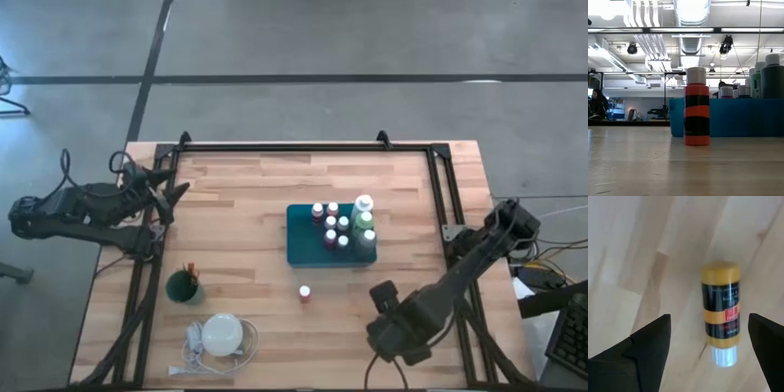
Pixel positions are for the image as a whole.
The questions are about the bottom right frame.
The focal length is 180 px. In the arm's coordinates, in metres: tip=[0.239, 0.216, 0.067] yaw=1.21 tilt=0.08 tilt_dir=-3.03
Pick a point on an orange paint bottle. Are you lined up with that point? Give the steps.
Orange paint bottle: pixel (721, 311)
Where the gripper would land: (711, 300)
Error right in the picture ≈ 0.009 m
Error up in the picture ≈ -0.009 m
Picture right, in the arm's axes = (cos(yaw), sin(yaw)) = (cos(1.21), sin(1.21)) = (0.353, 0.936)
Picture up, in the arm's axes = (-sin(yaw), cos(yaw)) = (-0.936, 0.353)
Move = error right * picture right + error up * picture up = 0.009 * (0.353, 0.936) + (-0.009) * (-0.936, 0.353) = (0.012, 0.005) m
New position = tip + move = (0.239, 0.216) + (0.012, 0.005) = (0.251, 0.221) m
Distance to move = sqrt(0.012^2 + 0.005^2) = 0.013 m
Lined up (within 0.02 m)? 0.013 < 0.02, so yes
